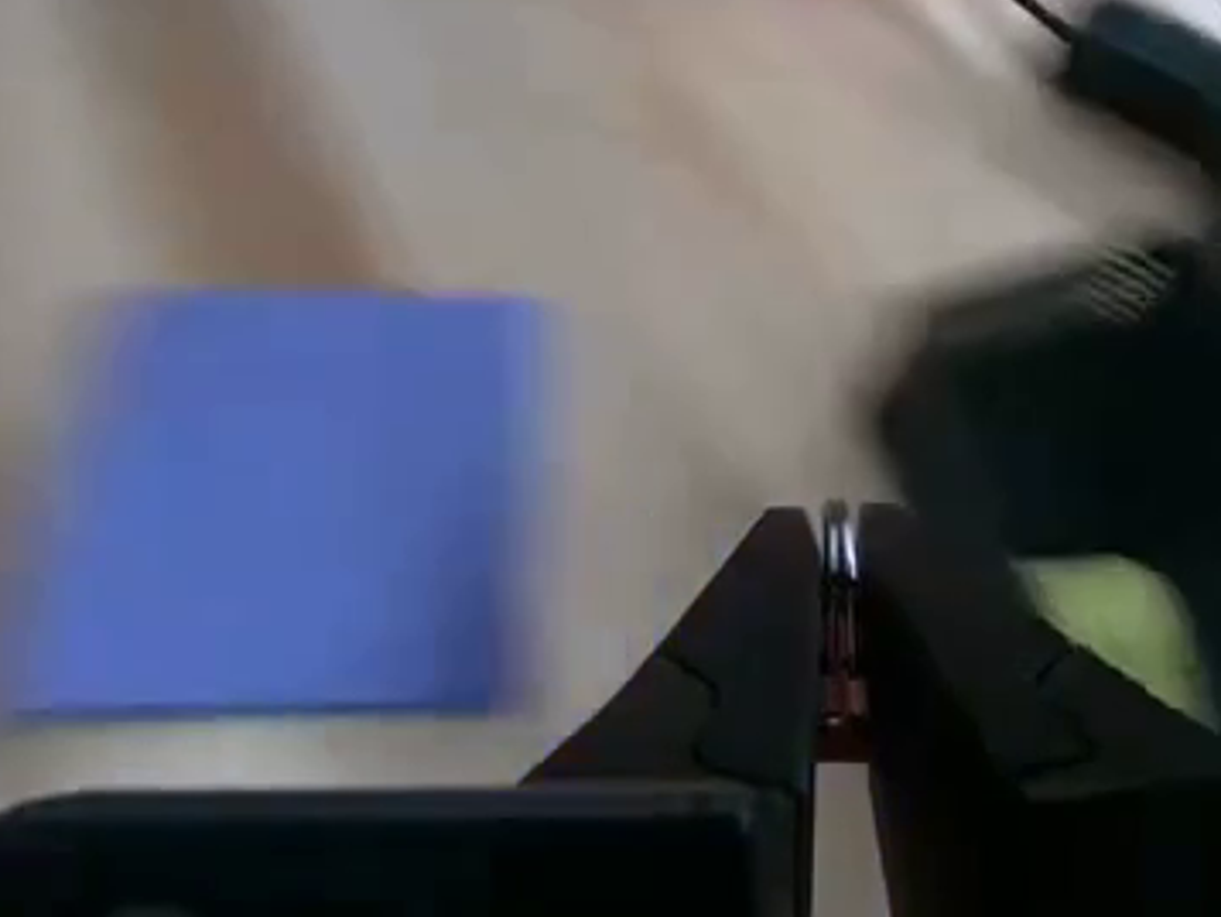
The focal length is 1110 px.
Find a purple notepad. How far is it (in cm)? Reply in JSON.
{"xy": [278, 538], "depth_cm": 18.4}
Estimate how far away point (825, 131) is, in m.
0.240
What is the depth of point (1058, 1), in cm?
26.1
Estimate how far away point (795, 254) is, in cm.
22.5
